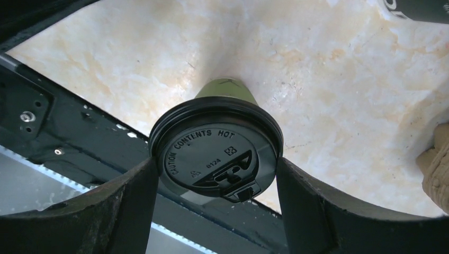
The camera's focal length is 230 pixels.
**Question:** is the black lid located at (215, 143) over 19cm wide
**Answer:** No.

